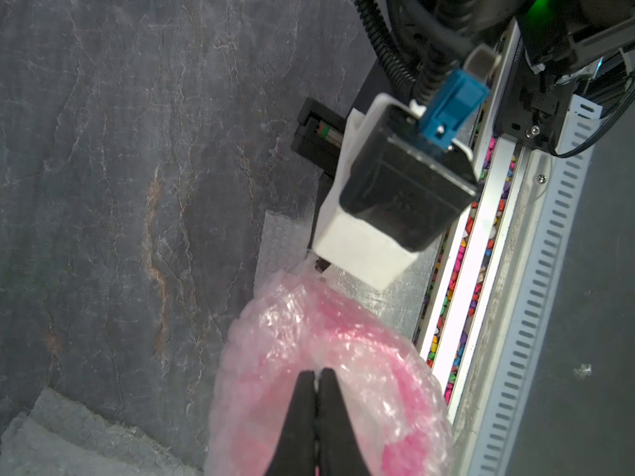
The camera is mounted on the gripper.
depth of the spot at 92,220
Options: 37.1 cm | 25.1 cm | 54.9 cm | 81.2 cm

25.1 cm

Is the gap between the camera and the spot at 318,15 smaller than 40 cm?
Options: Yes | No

Yes

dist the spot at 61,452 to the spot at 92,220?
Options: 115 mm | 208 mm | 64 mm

208 mm

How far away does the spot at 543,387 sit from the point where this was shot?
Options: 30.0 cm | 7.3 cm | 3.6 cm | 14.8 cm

30.0 cm

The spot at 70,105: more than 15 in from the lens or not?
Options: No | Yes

No

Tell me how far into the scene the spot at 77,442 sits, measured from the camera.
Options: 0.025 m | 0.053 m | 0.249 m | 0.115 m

0.249 m

